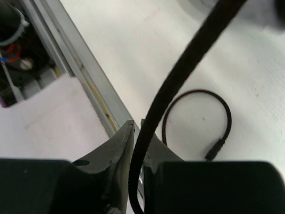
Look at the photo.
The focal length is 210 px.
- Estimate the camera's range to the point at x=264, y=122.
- 22.3 cm.
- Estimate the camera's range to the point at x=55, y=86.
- 30.1 cm.
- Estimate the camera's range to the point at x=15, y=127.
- 30.1 cm.
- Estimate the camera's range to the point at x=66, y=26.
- 33.6 cm.
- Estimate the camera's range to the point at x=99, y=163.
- 7.4 cm.
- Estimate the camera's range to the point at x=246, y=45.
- 24.8 cm.
